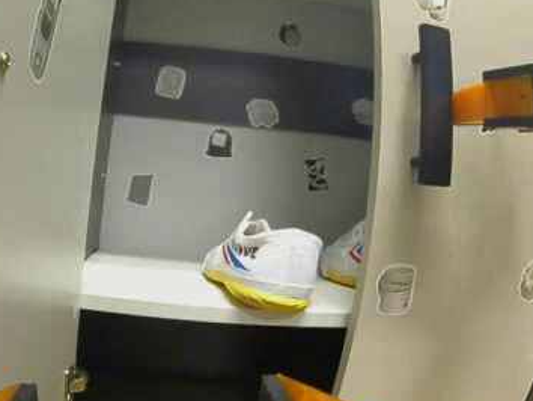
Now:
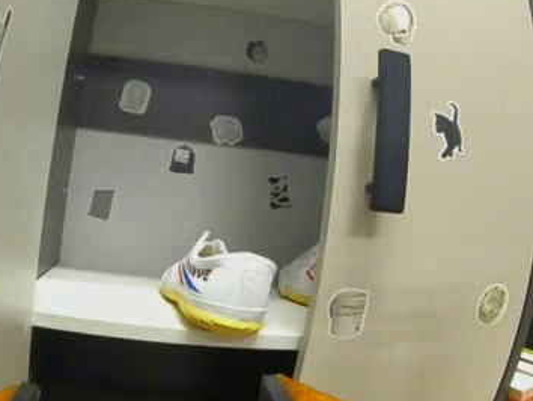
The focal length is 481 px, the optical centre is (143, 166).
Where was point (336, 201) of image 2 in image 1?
[383, 175]
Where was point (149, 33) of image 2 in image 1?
[182, 19]
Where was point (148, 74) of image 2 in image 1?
[183, 59]
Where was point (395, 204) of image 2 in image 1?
[441, 177]
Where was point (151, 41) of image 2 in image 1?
[184, 27]
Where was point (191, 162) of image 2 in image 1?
[229, 145]
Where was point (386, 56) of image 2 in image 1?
[426, 31]
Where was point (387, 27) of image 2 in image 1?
[424, 4]
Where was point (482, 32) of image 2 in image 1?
[512, 9]
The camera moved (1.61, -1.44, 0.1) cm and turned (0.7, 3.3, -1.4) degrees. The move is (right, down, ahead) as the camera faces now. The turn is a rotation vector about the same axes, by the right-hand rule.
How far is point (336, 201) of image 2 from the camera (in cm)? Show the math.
In image 1: (383, 175)
Lens distortion: too large to triangulate
Estimated depth ≈ 38.3 cm
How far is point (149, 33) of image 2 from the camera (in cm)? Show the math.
In image 1: (182, 19)
Lens distortion: too large to triangulate
Estimated depth ≈ 64.6 cm
